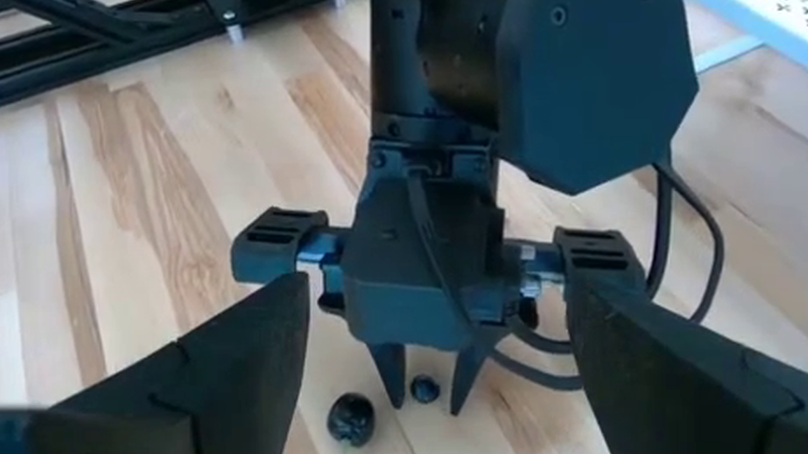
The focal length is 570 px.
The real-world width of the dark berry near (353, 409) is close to 2.2 centimetres.
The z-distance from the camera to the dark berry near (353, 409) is 28.1 centimetres.
